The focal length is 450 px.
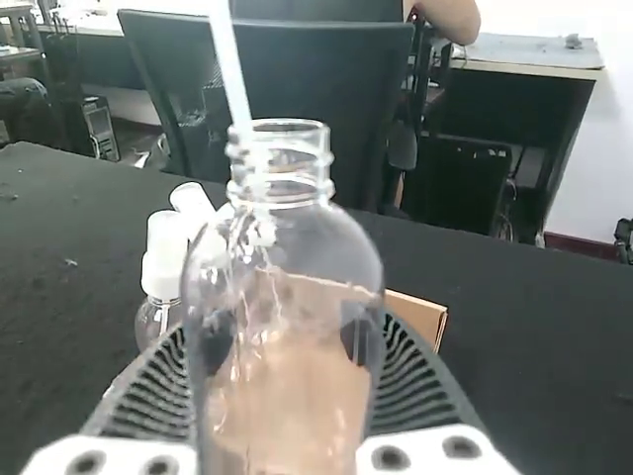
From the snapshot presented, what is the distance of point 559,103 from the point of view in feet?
4.548

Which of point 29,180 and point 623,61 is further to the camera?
point 623,61

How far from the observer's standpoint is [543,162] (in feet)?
4.919

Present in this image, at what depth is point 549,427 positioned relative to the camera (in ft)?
0.920

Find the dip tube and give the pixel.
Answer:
[229, 59]

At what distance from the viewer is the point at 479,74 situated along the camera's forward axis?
54.84 inches

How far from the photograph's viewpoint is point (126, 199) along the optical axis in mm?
509

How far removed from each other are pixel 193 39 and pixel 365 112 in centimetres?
27.3

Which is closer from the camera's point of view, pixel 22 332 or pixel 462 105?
pixel 22 332

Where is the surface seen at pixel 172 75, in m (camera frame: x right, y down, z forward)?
(-0.217, -0.249, 0.710)

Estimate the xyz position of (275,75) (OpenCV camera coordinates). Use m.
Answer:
(-0.051, -0.230, 0.655)

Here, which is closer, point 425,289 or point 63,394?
point 63,394

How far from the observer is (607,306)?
371mm

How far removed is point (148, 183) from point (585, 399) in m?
0.479

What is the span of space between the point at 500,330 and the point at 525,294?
0.054 m

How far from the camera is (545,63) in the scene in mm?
1265

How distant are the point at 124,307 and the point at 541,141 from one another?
1.468m

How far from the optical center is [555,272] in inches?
16.04
